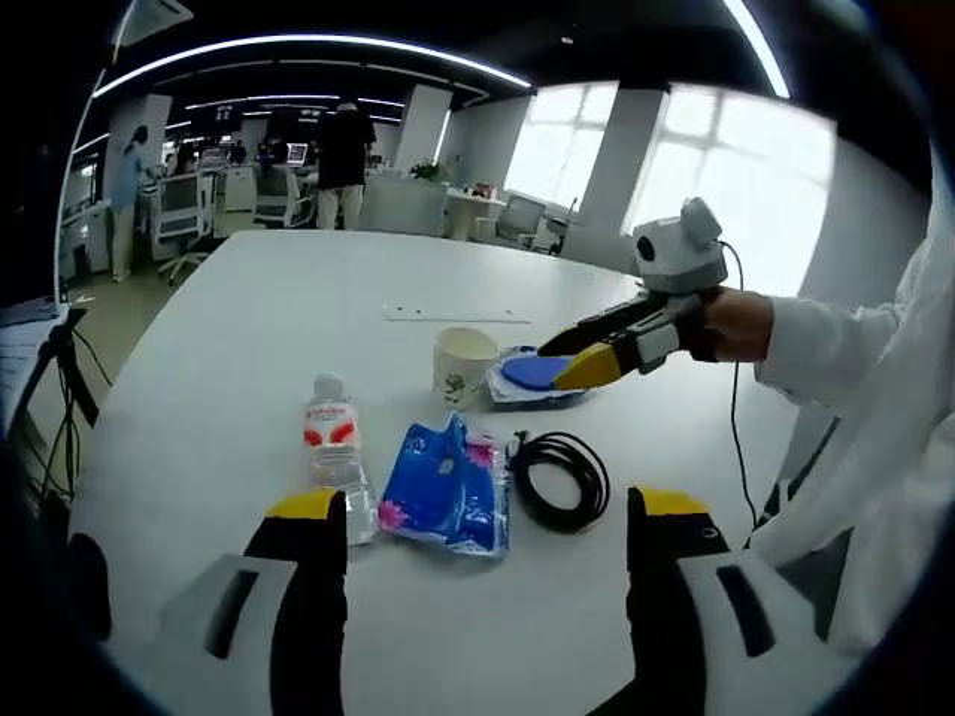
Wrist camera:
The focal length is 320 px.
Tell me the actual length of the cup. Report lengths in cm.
9.0 centimetres
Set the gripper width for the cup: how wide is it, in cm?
5.9 centimetres
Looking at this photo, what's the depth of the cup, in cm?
34.1 centimetres
